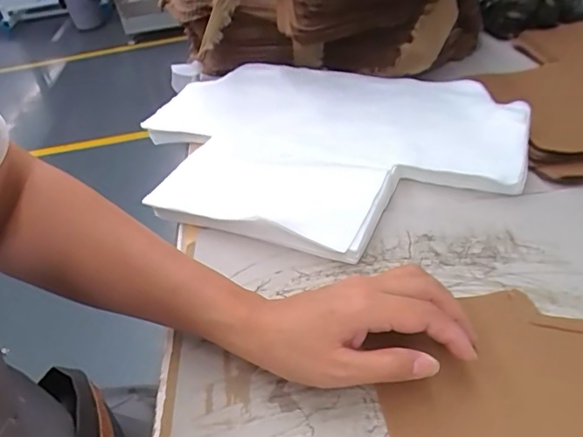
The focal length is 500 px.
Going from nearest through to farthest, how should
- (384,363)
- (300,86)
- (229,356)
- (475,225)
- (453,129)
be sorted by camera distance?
1. (384,363)
2. (229,356)
3. (475,225)
4. (453,129)
5. (300,86)

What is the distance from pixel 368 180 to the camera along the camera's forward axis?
47.6 centimetres

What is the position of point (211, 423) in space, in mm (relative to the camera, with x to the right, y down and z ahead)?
(-50, 128, 315)

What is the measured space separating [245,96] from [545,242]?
40.3 centimetres

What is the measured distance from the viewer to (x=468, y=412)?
1.024ft

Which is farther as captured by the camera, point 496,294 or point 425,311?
point 496,294

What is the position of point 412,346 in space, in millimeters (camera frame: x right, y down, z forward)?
(74, 78, 306)

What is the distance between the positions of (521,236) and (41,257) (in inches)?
14.35

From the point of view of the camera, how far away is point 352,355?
297mm

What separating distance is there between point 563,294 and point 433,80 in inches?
12.56

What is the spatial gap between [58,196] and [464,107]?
40.4 centimetres

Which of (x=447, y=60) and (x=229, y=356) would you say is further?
(x=447, y=60)

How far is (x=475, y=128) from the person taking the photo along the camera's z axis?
1.674ft

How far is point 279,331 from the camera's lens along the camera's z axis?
307mm

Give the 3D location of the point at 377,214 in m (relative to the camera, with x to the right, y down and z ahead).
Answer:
(0.074, -0.003, 0.435)

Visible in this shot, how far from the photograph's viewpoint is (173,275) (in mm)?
334

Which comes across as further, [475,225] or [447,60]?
[447,60]

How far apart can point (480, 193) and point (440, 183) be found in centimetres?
3.6

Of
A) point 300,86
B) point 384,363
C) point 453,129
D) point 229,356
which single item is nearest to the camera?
point 384,363

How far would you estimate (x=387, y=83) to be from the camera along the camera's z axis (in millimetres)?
601

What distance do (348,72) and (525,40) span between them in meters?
0.260

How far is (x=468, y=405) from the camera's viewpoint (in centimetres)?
31.3

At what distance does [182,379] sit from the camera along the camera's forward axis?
34.1 cm
